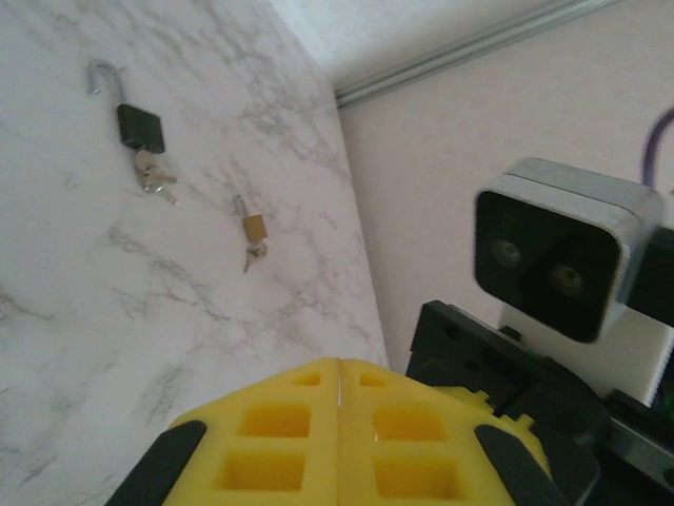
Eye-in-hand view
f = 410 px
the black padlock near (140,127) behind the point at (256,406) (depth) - 0.221 metres
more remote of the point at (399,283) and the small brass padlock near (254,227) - the point at (399,283)
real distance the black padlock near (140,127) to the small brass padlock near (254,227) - 0.146 metres
